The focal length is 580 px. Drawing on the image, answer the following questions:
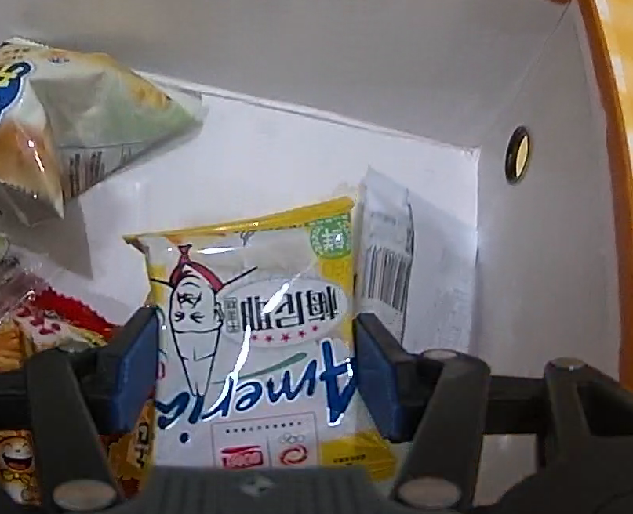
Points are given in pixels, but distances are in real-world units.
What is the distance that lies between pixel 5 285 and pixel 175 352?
0.079 meters

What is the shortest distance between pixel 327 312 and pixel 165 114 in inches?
5.11

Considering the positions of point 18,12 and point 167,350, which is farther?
point 18,12

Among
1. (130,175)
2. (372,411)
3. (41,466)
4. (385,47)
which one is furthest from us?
(130,175)

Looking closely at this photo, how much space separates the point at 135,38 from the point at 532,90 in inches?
6.54

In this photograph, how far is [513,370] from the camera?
0.186 metres

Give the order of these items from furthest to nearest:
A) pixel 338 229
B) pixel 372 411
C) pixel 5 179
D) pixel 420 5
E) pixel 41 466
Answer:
pixel 420 5 → pixel 5 179 → pixel 338 229 → pixel 372 411 → pixel 41 466

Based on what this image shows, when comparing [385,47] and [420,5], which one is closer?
[420,5]

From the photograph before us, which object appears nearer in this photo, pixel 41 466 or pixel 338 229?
pixel 41 466

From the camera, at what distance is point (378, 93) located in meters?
0.244

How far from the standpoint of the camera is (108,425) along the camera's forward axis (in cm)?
9.3

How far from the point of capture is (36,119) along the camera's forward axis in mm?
176

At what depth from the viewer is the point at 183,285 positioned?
0.465 ft

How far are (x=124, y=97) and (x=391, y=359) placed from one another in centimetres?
15.8

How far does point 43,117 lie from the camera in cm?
17.8

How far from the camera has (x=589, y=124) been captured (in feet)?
0.532

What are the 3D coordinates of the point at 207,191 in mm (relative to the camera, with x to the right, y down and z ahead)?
(-46, -27, 243)

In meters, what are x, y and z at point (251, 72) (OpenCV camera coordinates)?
(-0.027, -0.079, 0.243)

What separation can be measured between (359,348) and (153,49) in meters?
0.172

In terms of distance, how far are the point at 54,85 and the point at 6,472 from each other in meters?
0.131

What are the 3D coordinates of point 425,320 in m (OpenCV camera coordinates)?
(0.041, 0.024, 0.219)

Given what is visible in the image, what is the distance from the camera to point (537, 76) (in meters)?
0.203

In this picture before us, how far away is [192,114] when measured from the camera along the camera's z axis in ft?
0.826
